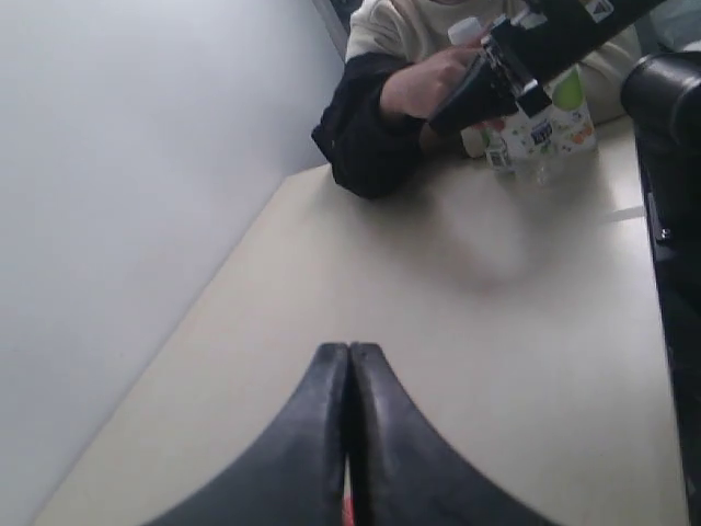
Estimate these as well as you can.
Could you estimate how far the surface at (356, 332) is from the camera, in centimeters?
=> Roughly 65.9 cm.
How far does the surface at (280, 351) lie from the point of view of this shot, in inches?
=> 27.8 in.
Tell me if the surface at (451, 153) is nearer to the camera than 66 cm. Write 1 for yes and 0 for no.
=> 0
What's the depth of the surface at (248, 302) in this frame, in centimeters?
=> About 85.1 cm.
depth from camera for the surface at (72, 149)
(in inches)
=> 31.3 in or so.
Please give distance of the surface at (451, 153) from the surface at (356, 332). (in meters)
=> Estimated: 0.401 m.
